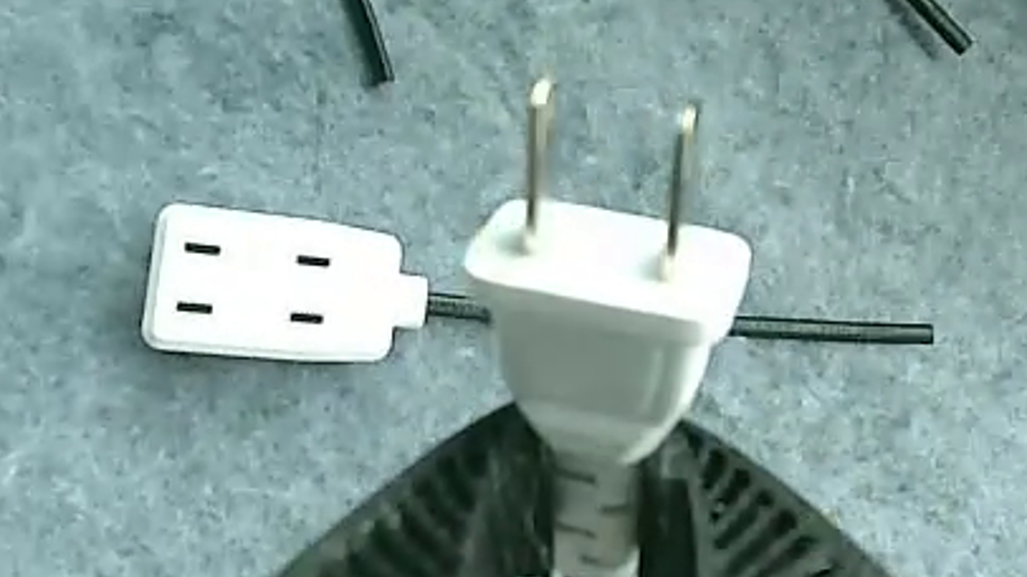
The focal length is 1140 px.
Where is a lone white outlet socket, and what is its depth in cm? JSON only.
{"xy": [287, 284], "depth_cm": 23.5}
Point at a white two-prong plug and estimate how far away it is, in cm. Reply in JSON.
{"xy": [600, 284], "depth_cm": 9.7}
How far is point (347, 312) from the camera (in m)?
0.238
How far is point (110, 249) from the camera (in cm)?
24.2
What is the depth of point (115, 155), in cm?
24.6
